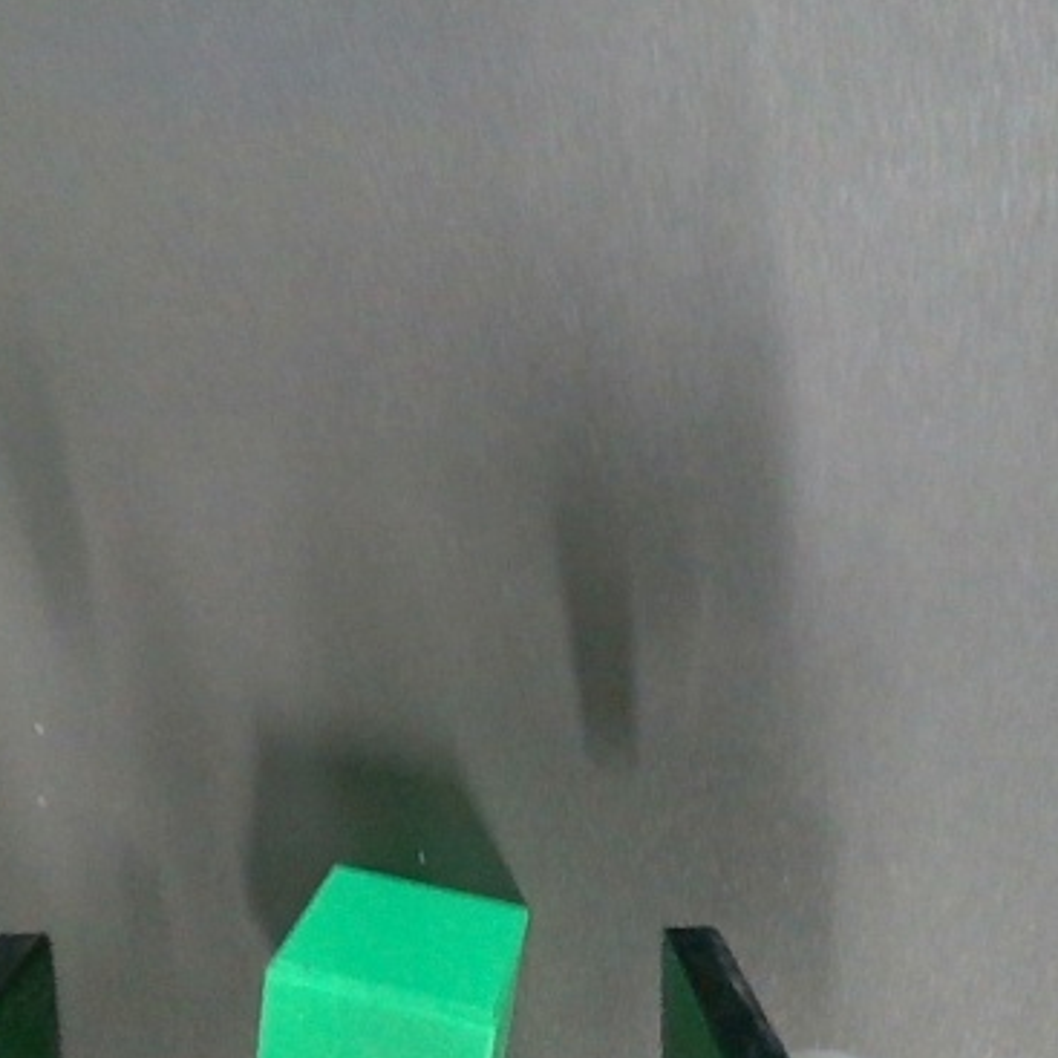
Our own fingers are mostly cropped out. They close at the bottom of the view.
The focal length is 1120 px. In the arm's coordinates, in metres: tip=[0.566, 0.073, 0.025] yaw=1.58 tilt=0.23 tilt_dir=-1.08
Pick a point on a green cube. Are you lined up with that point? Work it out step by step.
Green cube: at (387, 1045)
Where the gripper would land: (362, 1011)
Offset right in the image ≈ 0.005 m
Offset up in the image ≈ -0.001 m
Image right, in the arm's axes = (cos(yaw), sin(yaw)) = (cos(1.58), sin(1.58)) = (-0.009, 1.000)
Image up, in the arm's axes = (-sin(yaw), cos(yaw)) = (-1.000, -0.009)
Move = offset right * image right + offset up * image up = 0.005 * (-0.009, 1.000) + (-0.001) * (-1.000, -0.009) = (0.001, 0.005) m
New position = tip + move = (0.566, 0.073) + (0.001, 0.005) = (0.567, 0.078) m
Length of the move = sqrt(0.001^2 + 0.005^2) = 0.005 m
Lined up (within 0.02 m)? 0.005 < 0.02, so yes
